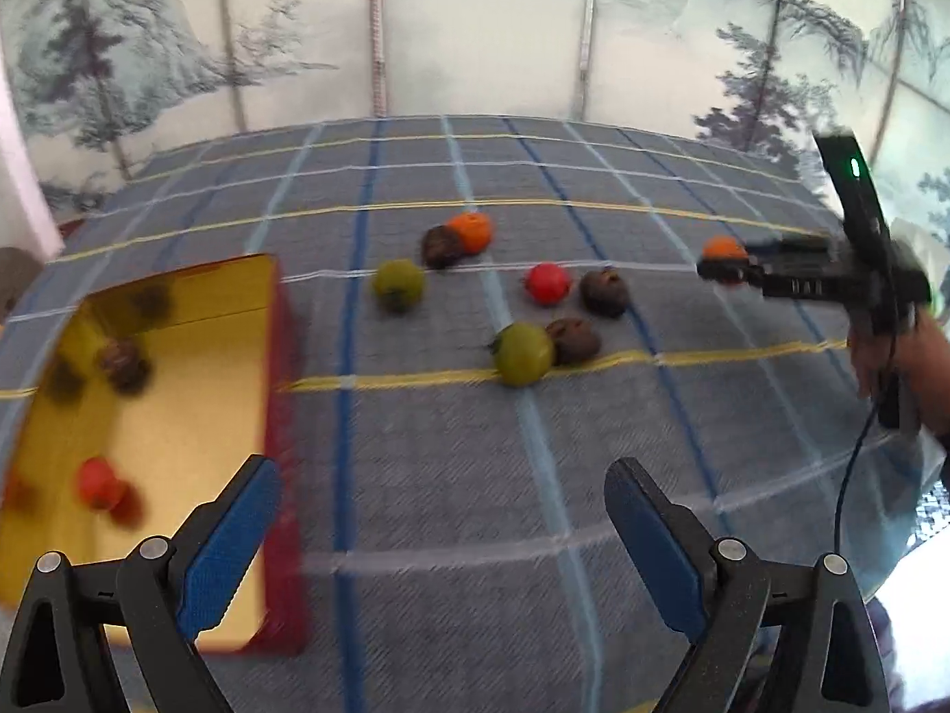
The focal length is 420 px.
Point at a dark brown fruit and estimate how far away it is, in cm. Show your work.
Position in the image: (574, 338)
Opposite edges: (568, 317), (581, 362)
Size in the image = √((581 - 568)² + (362 - 317)²) = 47 px
Actual size ≈ 2.9 cm
Distance = focal length × actual size / size in the image = 420 × 2.9 / 47 = 25.9 cm
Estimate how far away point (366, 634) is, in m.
0.149
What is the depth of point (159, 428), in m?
0.220
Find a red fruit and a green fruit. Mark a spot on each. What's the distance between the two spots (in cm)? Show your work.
Red fruit: at (547, 282), depth ≈ 28.2 cm
Green fruit: at (521, 347), depth ≈ 23.0 cm
Difference across the image ≈ 5.3 cm
Depth difference = 28.2 - 23.0 = 5.2 cm
Total distance = √(difference across the image² + depth difference²) = √(5.3² + 5.2²) = 7.4 cm
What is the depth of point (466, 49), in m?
0.798
